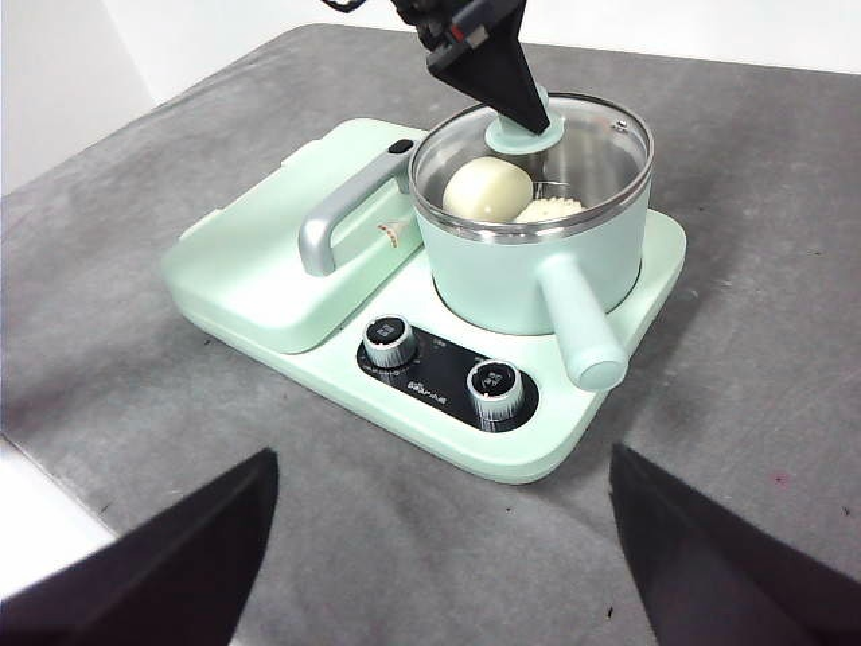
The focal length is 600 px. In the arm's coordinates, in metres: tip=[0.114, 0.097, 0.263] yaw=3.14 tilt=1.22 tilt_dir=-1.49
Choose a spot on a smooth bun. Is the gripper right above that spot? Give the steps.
Smooth bun: at (487, 189)
Where the gripper would land: below the image
Offset right in the image ≈ 0.009 m
Offset up in the image ≈ 0.297 m
Image right, in the arm's axes = (cos(yaw), sin(yaw)) = (cos(3.14), sin(3.14)) = (-1.000, 0.002)
Image up, in the arm's axes = (-sin(yaw), cos(yaw)) = (-0.002, -1.000)
Move = offset right × image right + offset up × image up = 0.009 × (-1.000, 0.002) + 0.297 × (-0.002, -1.000) = (-0.010, -0.297) m
Target = tip + move = (0.114, 0.097) + (-0.010, -0.297) = (0.104, -0.200) m
Length of the move = √((-0.010)² + (-0.297)²) = 0.297 m
Lined up (within 0.02 m)? 0.297 ≥ 0.02, so no
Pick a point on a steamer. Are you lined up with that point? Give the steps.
Steamer: at (532, 269)
Where the gripper would land: below the image
Offset right in the image ≈ 0.029 m
Offset up in the image ≈ 0.217 m
Image right, in the arm's axes = (cos(yaw), sin(yaw)) = (cos(3.14), sin(3.14)) = (-1.000, 0.002)
Image up, in the arm's axes = (-sin(yaw), cos(yaw)) = (-0.002, -1.000)
Move = offset right × image right + offset up × image up = 0.029 × (-1.000, 0.002) + 0.217 × (-0.002, -1.000) = (-0.029, -0.217) m
Target = tip + move = (0.114, 0.097) + (-0.029, -0.217) = (0.085, -0.120) m
Length of the move = √((-0.029)² + (-0.217)²) = 0.219 m
Lined up (within 0.02 m)? 0.219 ≥ 0.02, so no
